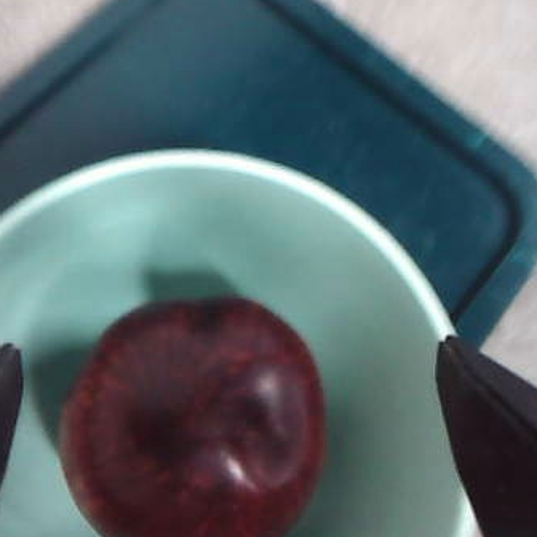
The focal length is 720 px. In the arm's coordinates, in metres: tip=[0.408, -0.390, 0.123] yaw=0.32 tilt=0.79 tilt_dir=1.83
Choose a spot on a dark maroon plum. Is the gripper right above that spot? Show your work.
Dark maroon plum: at (194, 429)
Going straight down, the gripper lands at: (228, 391)
Offset right in the image ≈ -0.008 m
Offset up in the image ≈ -0.008 m
Image right, in the arm's axes = (cos(yaw), sin(yaw)) = (cos(0.32), sin(0.32)) = (0.949, 0.315)
Image up, in the arm's axes = (-sin(yaw), cos(yaw)) = (-0.315, 0.949)
Move = offset right × image right + offset up × image up = -0.008 × (0.949, 0.315) + (-0.008) × (-0.315, 0.949) = (-0.005, -0.010) m
New position = tip + move = (0.408, -0.390) + (-0.005, -0.010) = (0.403, -0.400) m
Distance to move = √((-0.005)² + (-0.010)²) = 0.011 m
Lined up (within 0.02 m)? 0.011 < 0.02, so yes
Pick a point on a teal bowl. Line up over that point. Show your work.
Teal bowl: at (349, 250)
Going straight down, the gripper lands at: (228, 391)
Offset right in the image ≈ 0.031 m
Offset up in the image ≈ 0.036 m
Image right, in the arm's axes = (cos(yaw), sin(yaw)) = (cos(0.32), sin(0.32)) = (0.949, 0.315)
Image up, in the arm's axes = (-sin(yaw), cos(yaw)) = (-0.315, 0.949)
Move = offset right × image right + offset up × image up = 0.031 × (0.949, 0.315) + 0.036 × (-0.315, 0.949) = (0.018, 0.044) m
New position = tip + move = (0.408, -0.390) + (0.018, 0.044) = (0.426, -0.346) m
Distance to move = √(0.018² + 0.044²) = 0.048 m
Lined up to begin with (within 0.02 m)? 0.048 ≥ 0.02, so no
